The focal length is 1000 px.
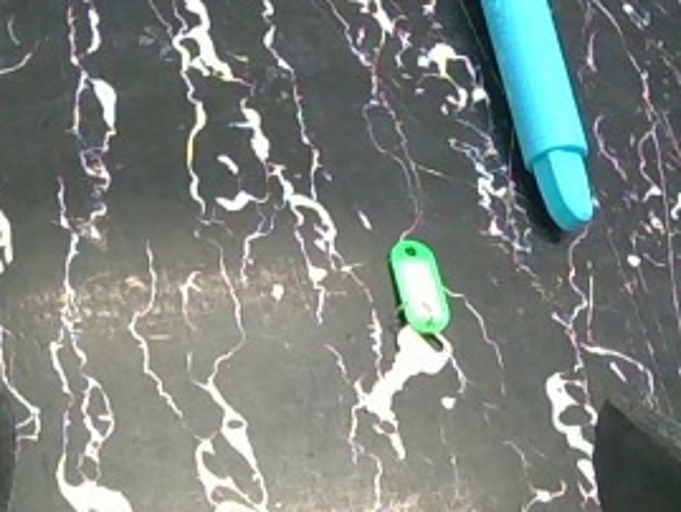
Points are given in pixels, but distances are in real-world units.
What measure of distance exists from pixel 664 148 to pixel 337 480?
0.899 feet

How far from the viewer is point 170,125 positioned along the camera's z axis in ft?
1.538

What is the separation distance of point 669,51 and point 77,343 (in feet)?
1.261

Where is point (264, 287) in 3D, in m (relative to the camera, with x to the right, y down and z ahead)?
(-0.034, 0.014, 0.443)

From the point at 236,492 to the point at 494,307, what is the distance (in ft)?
0.508

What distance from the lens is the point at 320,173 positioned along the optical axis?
48.0 cm

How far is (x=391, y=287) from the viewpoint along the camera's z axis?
461mm

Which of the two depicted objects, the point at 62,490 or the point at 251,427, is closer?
the point at 62,490

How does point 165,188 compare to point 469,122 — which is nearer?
point 165,188

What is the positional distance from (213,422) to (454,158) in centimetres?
18.9

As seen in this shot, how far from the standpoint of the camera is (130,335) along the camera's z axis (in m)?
0.415

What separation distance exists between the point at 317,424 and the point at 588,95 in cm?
25.5

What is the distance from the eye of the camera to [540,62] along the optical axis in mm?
512

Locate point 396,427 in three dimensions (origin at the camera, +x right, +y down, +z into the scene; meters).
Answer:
(0.024, 0.074, 0.429)

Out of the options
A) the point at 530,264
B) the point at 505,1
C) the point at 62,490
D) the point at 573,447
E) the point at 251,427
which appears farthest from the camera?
the point at 505,1

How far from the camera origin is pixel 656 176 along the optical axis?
1.775ft

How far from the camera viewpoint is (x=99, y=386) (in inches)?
15.81

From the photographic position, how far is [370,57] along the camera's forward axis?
52.3cm

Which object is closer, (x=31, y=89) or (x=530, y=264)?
(x=31, y=89)

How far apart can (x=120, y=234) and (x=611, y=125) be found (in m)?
0.277

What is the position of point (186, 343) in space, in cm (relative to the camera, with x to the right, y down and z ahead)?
(-6.6, 3.7, 42.0)

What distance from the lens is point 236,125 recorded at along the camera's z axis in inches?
18.87

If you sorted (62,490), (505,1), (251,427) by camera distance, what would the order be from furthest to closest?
1. (505,1)
2. (251,427)
3. (62,490)
